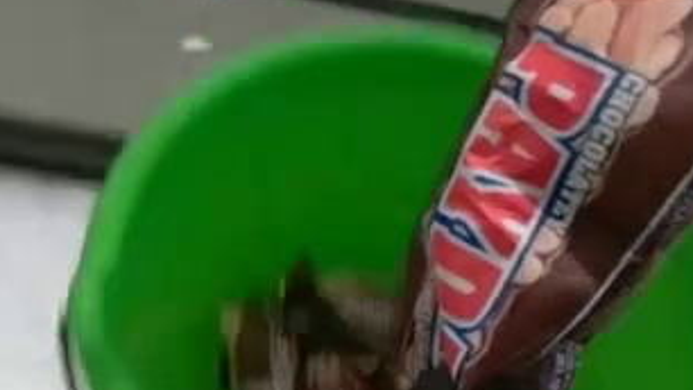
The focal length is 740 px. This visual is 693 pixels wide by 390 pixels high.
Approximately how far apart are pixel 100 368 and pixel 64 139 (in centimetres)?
20.8

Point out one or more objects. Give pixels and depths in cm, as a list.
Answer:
- green bucket (191, 157): 21.0 cm
- dark red-brown candy bar (621, 132): 8.9 cm

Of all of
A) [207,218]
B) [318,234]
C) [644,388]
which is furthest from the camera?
[318,234]

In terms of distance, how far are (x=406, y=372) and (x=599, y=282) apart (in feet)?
0.104

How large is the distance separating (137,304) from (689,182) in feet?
0.474

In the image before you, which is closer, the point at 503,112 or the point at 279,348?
the point at 503,112

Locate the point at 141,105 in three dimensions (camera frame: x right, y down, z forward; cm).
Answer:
(-37.6, -16.2, 141.6)

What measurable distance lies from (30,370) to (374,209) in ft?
0.492

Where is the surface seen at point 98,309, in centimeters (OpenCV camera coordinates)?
(-5.4, 2.5, 16.2)

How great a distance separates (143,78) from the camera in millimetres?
1457

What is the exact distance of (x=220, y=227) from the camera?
238 mm

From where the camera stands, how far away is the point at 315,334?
0.778ft

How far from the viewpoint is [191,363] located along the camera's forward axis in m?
0.234

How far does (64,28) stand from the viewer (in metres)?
1.507

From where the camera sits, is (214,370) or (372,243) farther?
(372,243)

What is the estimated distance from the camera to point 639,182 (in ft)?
0.295

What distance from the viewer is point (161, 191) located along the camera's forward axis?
201mm

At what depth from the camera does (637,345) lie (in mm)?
208
